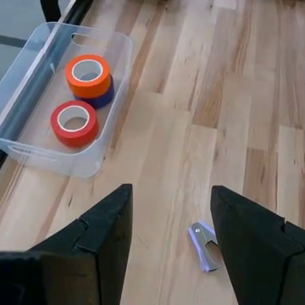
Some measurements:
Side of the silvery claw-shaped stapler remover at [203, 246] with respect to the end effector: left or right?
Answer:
For the silvery claw-shaped stapler remover at [203, 246], it's right.
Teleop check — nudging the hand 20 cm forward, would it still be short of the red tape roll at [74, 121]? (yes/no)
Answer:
Yes.
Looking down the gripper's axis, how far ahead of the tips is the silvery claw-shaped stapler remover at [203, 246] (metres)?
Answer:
The silvery claw-shaped stapler remover at [203, 246]: 0.160 m.
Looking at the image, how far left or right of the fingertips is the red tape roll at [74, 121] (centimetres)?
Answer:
11.9 cm to the left to line up with the red tape roll at [74, 121].
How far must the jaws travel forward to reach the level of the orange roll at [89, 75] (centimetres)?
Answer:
Roughly 31.5 cm ahead of the tips.
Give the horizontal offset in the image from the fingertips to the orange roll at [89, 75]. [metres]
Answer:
Probably 0.099 m to the left.
